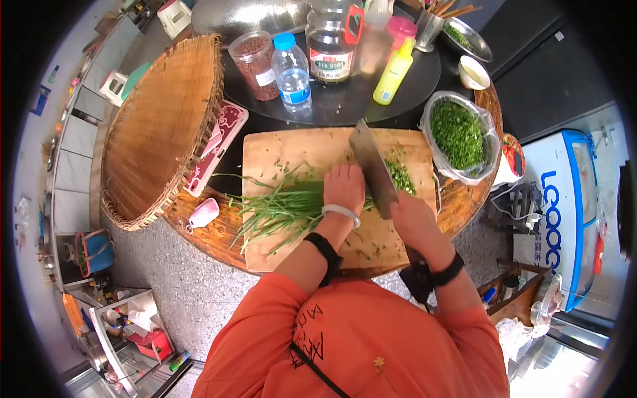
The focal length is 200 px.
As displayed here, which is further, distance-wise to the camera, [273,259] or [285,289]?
[273,259]

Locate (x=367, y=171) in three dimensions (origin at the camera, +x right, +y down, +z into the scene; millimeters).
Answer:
(88, -80, 398)

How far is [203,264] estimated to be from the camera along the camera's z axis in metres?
1.22

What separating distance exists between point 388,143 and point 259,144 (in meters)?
0.29

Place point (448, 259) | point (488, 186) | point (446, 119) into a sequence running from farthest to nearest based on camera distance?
1. point (488, 186)
2. point (446, 119)
3. point (448, 259)

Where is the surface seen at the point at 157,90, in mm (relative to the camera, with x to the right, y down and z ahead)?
(-575, -415, 426)

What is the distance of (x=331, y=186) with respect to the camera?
1.242 ft

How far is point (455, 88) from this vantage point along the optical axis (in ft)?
1.55

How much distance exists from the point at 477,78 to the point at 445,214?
535 millimetres

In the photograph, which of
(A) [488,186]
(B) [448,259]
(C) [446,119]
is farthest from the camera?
(A) [488,186]

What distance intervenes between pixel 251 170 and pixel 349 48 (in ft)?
1.13

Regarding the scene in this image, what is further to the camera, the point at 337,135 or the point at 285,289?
the point at 337,135

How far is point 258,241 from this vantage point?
0.41 meters

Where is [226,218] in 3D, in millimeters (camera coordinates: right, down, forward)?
(-227, 16, 436)

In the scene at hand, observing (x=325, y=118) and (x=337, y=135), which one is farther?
(x=325, y=118)

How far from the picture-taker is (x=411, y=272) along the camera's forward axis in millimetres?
288

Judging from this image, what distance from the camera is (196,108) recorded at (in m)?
0.40

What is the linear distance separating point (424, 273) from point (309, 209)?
0.830ft

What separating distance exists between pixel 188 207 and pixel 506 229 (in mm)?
2120

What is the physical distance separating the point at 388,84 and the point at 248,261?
1.630ft

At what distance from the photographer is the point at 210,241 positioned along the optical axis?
1.449ft

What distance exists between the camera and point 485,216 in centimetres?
126.6

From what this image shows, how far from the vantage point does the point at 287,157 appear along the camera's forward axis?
1.389ft
